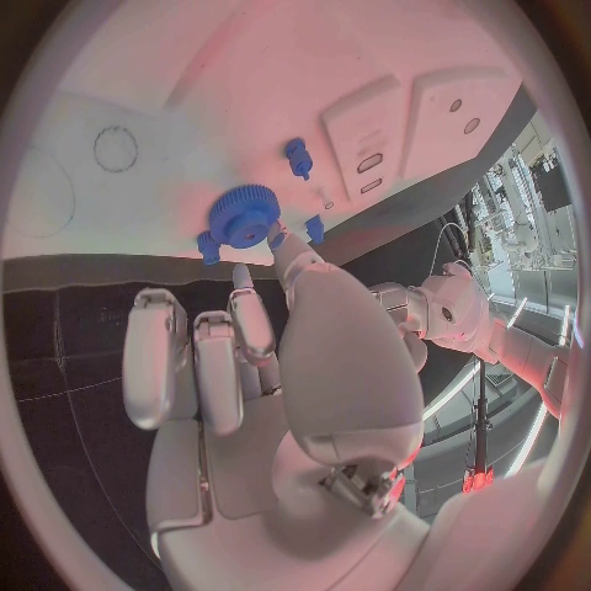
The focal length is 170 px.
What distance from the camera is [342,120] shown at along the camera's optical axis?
74 mm

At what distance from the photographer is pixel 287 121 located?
73 mm

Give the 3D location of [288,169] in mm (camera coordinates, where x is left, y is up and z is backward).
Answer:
(0, 74, -109)

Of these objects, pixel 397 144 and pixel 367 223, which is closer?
pixel 397 144

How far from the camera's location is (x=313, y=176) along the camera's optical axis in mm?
124

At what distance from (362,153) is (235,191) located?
3.83 inches

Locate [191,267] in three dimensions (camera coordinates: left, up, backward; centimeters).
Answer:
(12.4, 2.7, -18.7)

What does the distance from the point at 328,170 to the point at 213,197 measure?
9.3 centimetres

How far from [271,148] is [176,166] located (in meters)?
0.057

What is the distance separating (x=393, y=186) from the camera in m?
0.166

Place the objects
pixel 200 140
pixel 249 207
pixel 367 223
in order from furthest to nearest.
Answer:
pixel 367 223, pixel 249 207, pixel 200 140

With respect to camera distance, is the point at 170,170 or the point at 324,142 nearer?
the point at 170,170

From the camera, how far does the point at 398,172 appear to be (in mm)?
138

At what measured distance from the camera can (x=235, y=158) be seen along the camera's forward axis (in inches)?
3.30

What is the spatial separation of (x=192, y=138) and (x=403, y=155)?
0.167 m

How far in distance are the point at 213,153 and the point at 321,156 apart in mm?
76

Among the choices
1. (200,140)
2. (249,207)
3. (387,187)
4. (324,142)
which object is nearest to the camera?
(200,140)

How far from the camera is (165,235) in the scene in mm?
113

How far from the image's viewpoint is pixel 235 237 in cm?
13.0

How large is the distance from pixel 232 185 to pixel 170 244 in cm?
7.6

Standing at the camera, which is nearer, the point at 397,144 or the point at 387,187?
the point at 397,144

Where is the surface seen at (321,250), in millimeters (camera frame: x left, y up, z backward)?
(-68, 73, -339)

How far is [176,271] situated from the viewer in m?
0.178
